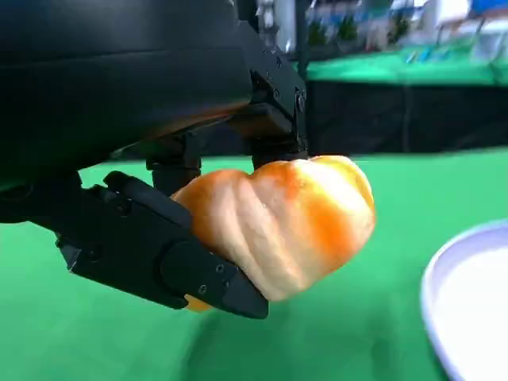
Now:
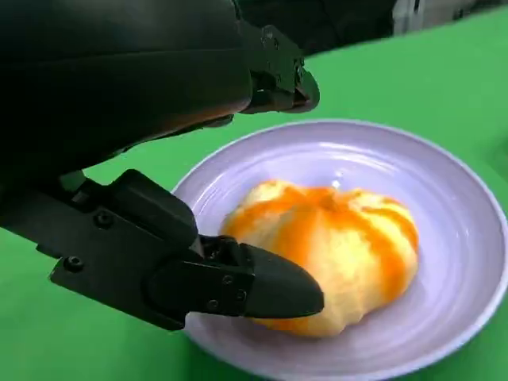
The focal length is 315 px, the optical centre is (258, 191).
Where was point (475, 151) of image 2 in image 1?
out of view
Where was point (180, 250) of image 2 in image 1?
on the gripper
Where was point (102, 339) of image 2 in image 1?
out of view
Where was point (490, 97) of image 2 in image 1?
out of view
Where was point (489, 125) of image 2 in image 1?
out of view
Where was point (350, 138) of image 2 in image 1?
out of view
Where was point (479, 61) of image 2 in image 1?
out of view
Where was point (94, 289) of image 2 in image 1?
on the gripper
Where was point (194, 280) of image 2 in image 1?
on the gripper
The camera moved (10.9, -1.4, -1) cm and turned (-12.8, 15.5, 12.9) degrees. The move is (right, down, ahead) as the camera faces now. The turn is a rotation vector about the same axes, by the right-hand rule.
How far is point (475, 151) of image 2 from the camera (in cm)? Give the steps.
In image 1: out of view, so can't triangulate
Depth: about 23.8 cm
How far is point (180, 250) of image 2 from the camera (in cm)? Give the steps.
In image 1: it moves with the camera, so can't triangulate
Depth: about 8.8 cm
